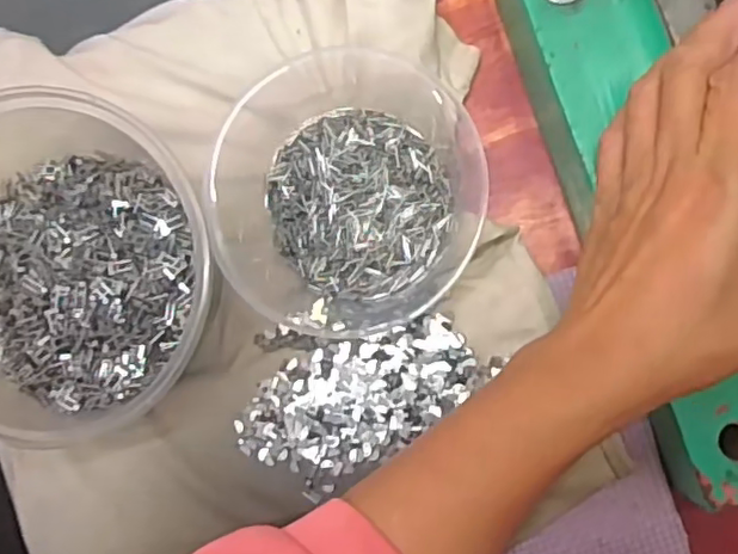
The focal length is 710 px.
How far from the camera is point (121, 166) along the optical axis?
1.097 feet

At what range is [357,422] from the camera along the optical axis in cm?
33.9

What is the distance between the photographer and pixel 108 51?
38.2 cm

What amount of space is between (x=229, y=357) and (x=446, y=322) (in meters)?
0.111

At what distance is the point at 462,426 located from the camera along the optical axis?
25.0 centimetres

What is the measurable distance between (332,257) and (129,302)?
0.092 metres

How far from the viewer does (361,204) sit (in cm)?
33.6

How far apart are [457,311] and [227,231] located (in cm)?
12.0

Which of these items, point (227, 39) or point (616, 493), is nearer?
point (616, 493)

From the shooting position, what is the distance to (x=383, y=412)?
0.336m

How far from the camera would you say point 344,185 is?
13.34 inches

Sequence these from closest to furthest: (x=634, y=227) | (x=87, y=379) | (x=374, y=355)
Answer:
(x=634, y=227) → (x=87, y=379) → (x=374, y=355)

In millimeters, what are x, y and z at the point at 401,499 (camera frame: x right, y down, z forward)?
(12, 80, 250)

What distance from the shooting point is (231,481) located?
1.128ft

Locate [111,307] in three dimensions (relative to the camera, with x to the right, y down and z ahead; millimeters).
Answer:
(-107, 14, 304)

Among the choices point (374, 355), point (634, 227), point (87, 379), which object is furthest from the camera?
point (374, 355)

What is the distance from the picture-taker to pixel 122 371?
0.997 feet

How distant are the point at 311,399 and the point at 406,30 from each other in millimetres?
179

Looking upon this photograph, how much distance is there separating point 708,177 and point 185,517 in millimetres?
276

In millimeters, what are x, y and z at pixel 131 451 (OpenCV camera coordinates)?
(-113, 85, 343)

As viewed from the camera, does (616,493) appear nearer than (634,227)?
No

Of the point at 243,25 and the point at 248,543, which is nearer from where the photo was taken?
the point at 248,543

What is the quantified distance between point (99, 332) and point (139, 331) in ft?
0.052
